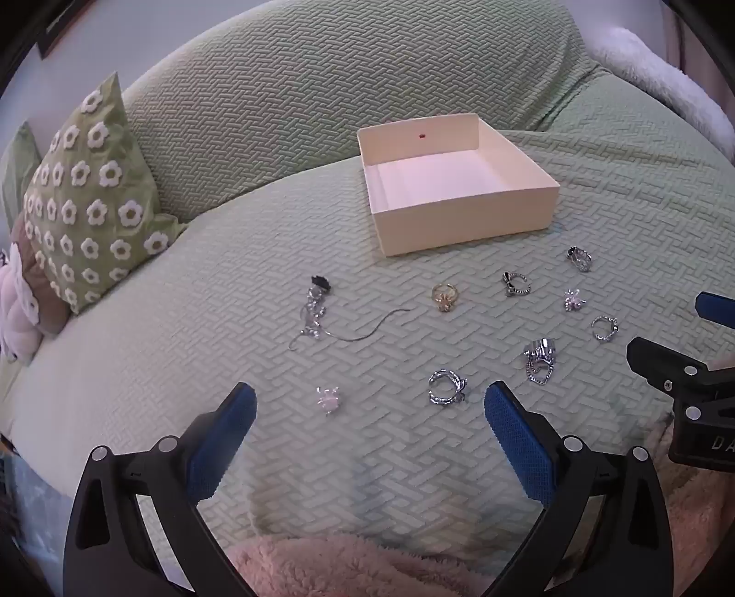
Tell me the depth offset from the point at (361, 335) to the point at (573, 126). No need to be exact.
Answer:
8 cm.
Between the point at (551, 377) and the point at (561, 237), how much farther out is the latter? No need to be exact.
Answer:
6 cm.
Where along the depth axis is the point at (419, 180), counting from the camera? No need to be exact.
Answer:
31 cm.
how far away is the point at (140, 175) from the camera in this shot
No need to be exact.
Answer:
34 cm.
How far does the camera sit from the point at (421, 439)? No need to be exact.
Answer:
16 cm.
